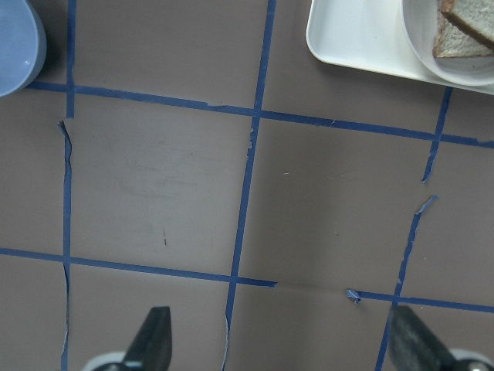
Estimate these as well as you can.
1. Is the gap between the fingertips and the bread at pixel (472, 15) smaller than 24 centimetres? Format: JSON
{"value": false}
